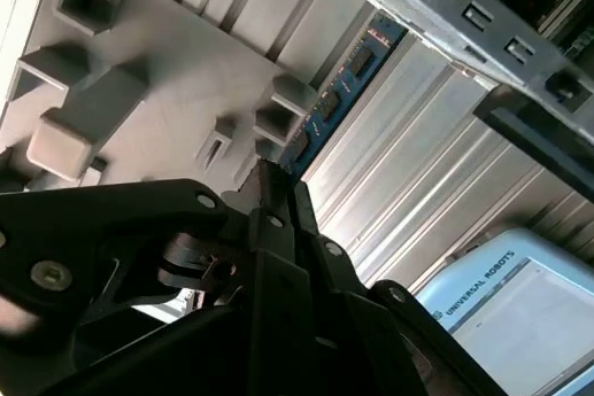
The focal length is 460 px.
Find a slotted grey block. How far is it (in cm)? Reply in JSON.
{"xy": [70, 134], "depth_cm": 22.2}
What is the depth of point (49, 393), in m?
0.061
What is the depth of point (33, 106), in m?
0.356
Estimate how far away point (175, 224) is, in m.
0.106
